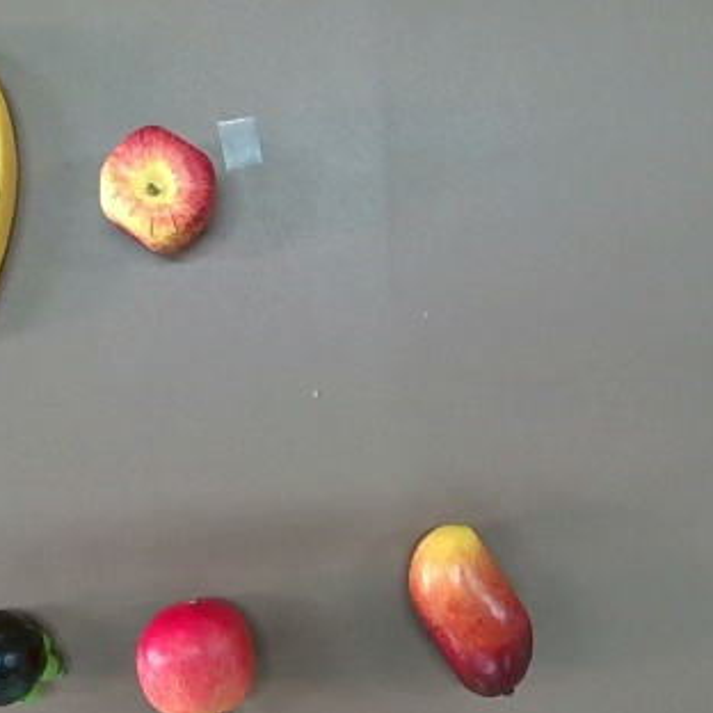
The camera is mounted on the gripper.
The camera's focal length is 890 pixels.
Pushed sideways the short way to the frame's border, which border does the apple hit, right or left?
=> Left.
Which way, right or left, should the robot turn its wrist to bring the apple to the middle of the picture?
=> Left.
